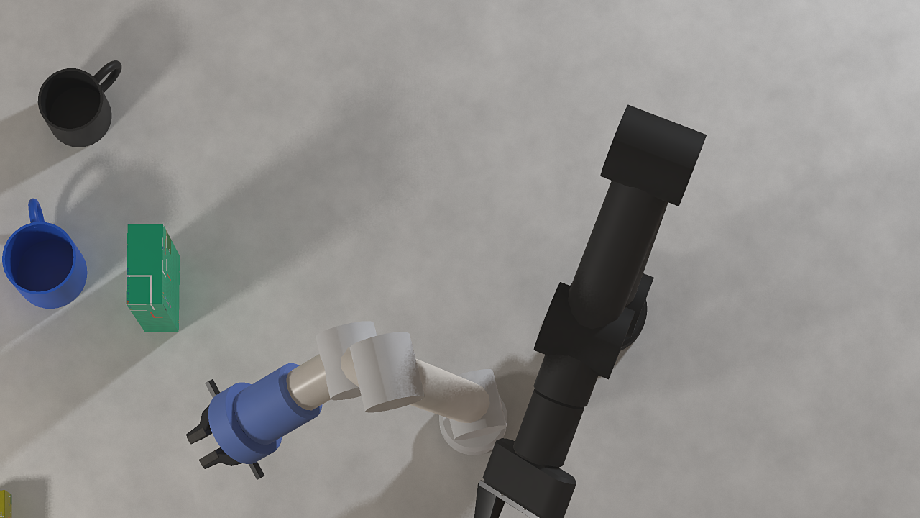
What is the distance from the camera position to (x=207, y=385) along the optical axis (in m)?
2.711

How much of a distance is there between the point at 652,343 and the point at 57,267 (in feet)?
2.266

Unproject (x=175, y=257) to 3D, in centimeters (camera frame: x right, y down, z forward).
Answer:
(-32.4, -0.1, 302.5)

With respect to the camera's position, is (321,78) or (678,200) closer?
(678,200)

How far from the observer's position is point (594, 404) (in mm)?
3043

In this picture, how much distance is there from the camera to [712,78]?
3.120 meters

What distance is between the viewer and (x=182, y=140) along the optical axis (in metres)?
3.106

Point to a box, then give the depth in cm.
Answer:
(152, 278), 289.5 cm

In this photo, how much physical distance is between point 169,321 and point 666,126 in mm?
754

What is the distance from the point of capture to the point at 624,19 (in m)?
3.134

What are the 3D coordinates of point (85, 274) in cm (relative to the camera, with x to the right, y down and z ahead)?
(-43.1, 1.8, 306.0)

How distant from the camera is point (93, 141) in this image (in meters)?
3.097

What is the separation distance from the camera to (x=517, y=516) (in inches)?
118.80

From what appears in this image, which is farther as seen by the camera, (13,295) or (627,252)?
(13,295)

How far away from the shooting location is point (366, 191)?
3.093m

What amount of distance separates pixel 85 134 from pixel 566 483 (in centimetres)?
78.7

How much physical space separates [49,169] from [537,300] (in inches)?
23.16

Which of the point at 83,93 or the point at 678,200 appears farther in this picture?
the point at 83,93
